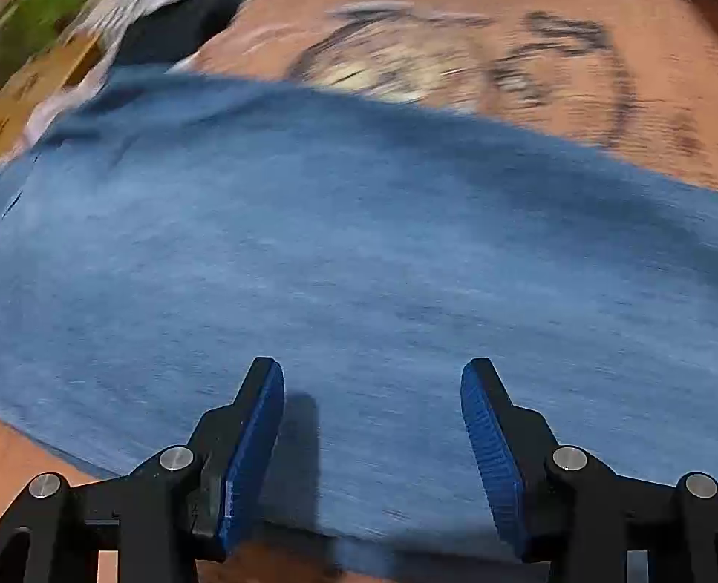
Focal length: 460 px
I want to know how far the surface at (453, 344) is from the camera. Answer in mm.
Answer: 146 millimeters
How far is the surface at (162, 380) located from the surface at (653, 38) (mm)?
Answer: 348 millimeters
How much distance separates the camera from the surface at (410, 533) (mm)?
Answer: 113 millimeters
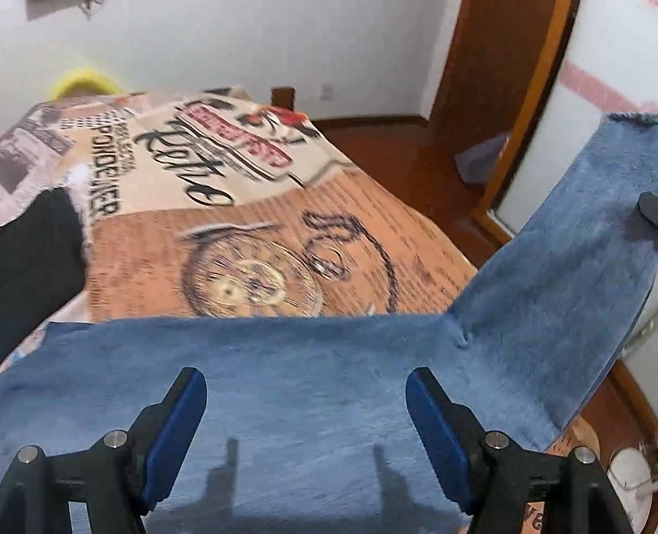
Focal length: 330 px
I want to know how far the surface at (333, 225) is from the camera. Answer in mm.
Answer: 427 millimeters
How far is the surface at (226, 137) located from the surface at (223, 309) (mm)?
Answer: 375 millimeters
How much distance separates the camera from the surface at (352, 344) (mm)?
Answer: 255 millimeters
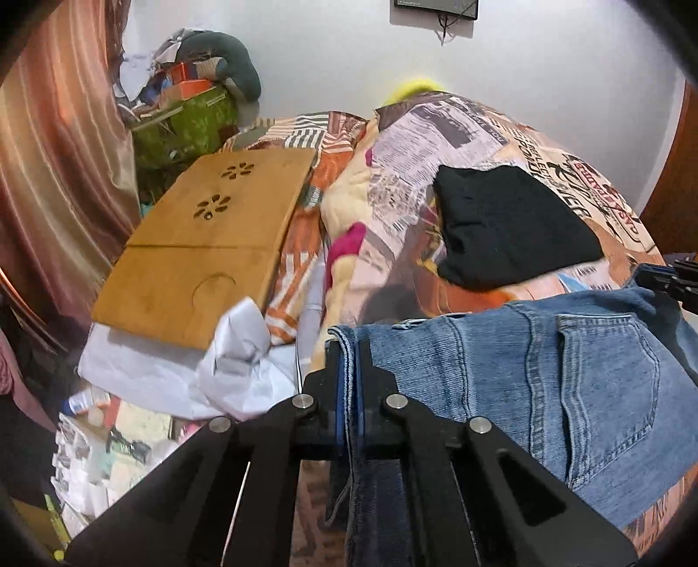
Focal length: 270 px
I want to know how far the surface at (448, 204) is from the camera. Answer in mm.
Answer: 404 millimeters
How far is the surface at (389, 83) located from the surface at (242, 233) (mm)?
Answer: 1151 millimeters
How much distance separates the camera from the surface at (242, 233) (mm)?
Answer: 433 millimeters
